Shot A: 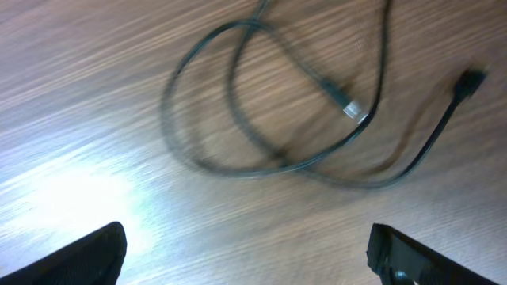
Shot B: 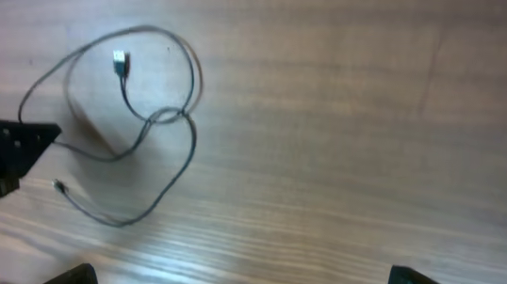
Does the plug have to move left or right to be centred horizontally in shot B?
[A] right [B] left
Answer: A
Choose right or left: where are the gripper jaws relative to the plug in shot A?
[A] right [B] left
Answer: B
